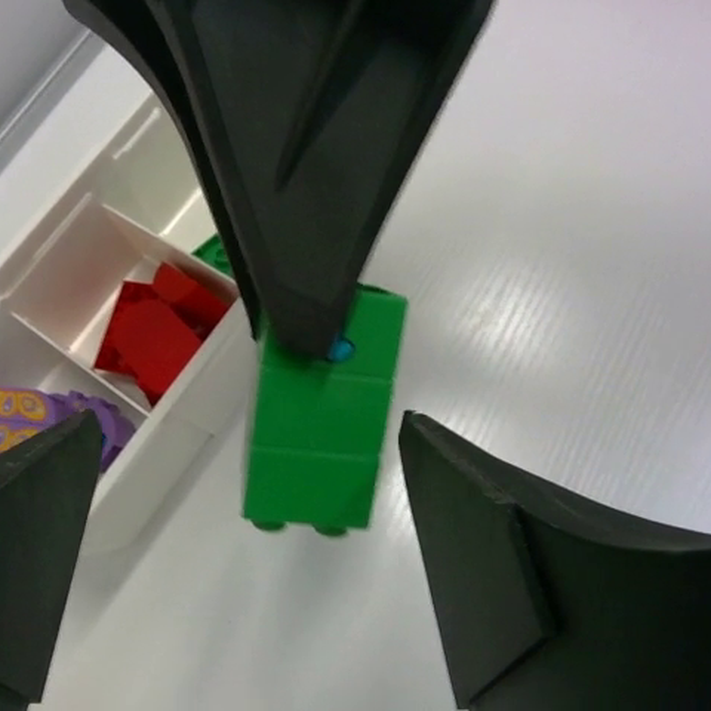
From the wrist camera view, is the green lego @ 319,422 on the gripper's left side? No.
